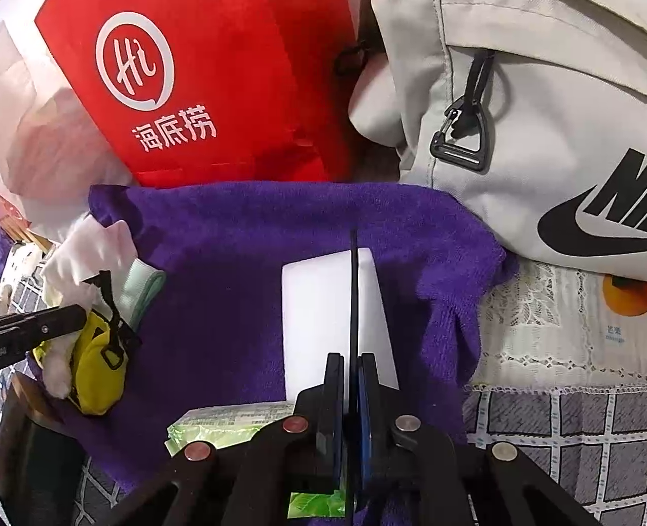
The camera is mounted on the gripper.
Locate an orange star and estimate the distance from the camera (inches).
This image doesn't seem to have an orange star in it.
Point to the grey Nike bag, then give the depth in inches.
(568, 114), 3.8 inches
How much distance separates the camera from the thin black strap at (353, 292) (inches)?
It's about 5.3 inches away.
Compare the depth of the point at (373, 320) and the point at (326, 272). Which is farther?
I'd go with the point at (326, 272).
